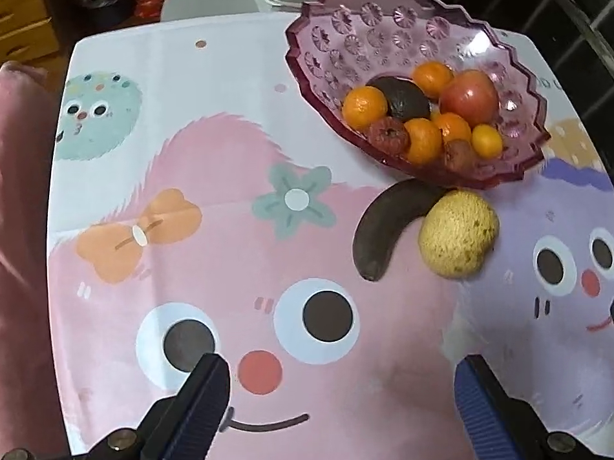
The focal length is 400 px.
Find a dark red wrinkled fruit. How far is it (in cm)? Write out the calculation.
Position in the image: (388, 132)
Endpoints: (375, 122), (404, 151)
Apparent size = √((404 − 375)² + (151 − 122)²) = 41 px
Actual size ≈ 3.3 cm
Depth = focal length × actual size ÷ apparent size = 400 × 3.3 ÷ 41 = 32.2 cm
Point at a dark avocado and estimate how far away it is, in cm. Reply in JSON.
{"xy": [409, 103], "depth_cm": 33.2}
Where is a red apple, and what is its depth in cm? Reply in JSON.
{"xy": [470, 94], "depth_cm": 34.1}
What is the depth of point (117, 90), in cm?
33.8
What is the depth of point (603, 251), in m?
0.410
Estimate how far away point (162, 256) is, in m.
0.301
